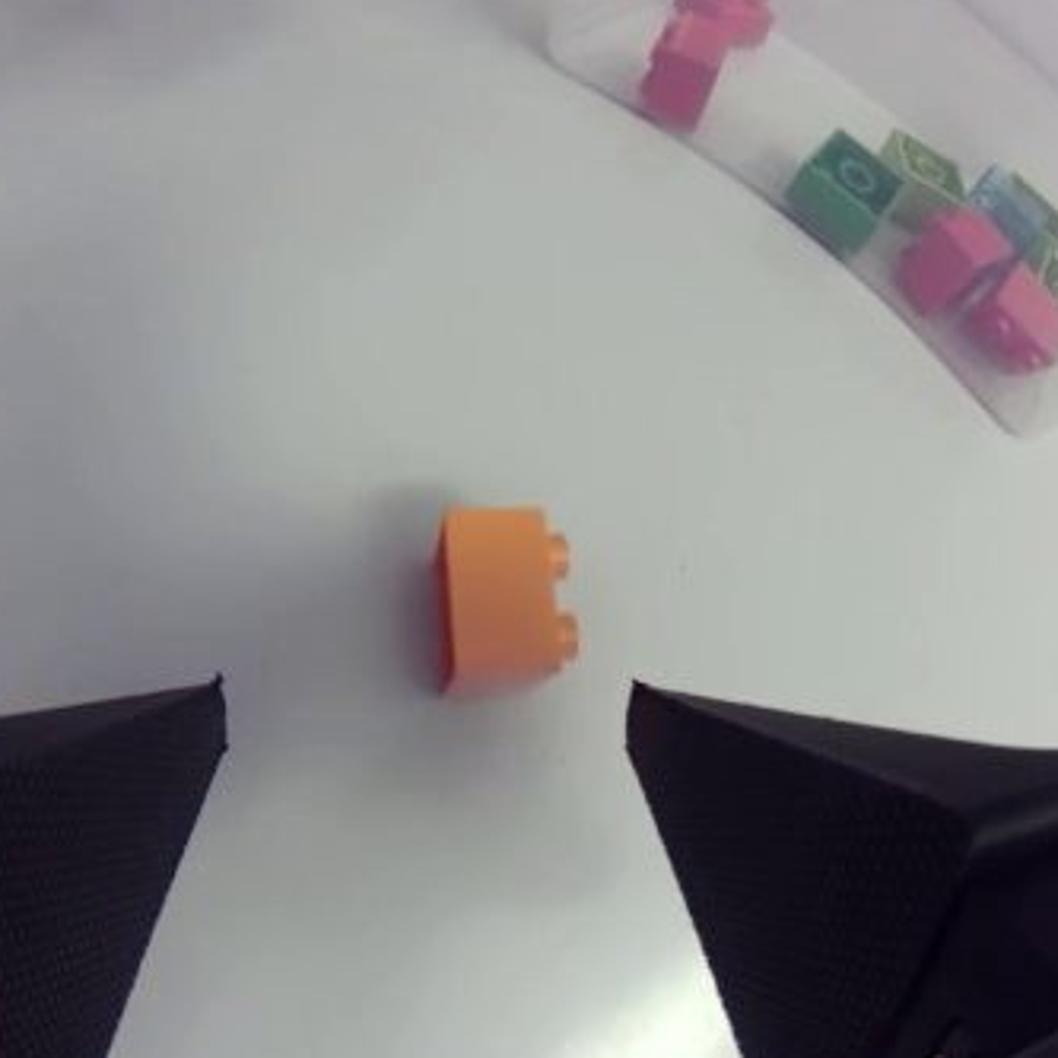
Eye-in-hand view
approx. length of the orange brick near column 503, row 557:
0.032m
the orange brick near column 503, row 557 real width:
0.021m
